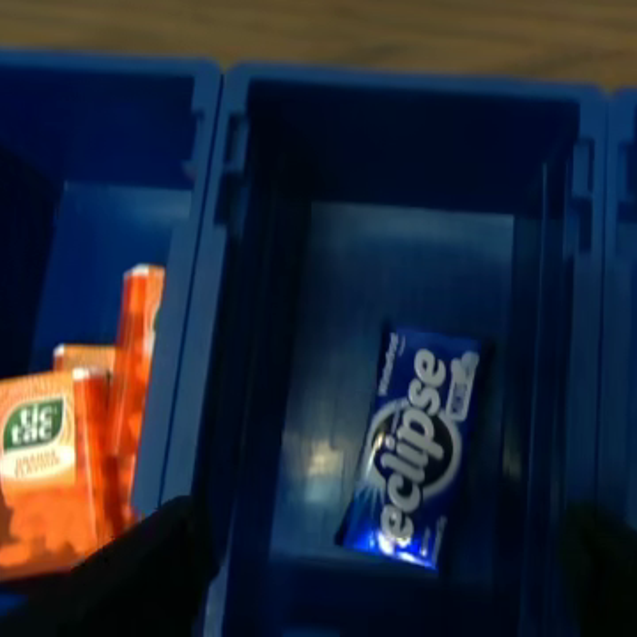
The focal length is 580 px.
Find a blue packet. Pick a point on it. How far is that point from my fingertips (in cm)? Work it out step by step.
Where the fingertips would meet: pixel (395, 502), depth ≈ 9.9 cm
Blue packet: pixel (393, 524), depth ≈ 18.2 cm
Ahead = object depth − fingertip depth = 18.2 − 9.9 = 8.3 cm
Right of the fingertips ≈ 0.0 cm
Down from the fingertips ≈ 3.2 cm
Total distance = √(ahead² + right² + down²) = √(8.3² + 0.0² + 3.2²) = 8.9 cm
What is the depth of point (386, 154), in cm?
18.4
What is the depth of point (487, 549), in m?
0.198
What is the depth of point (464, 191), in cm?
20.5
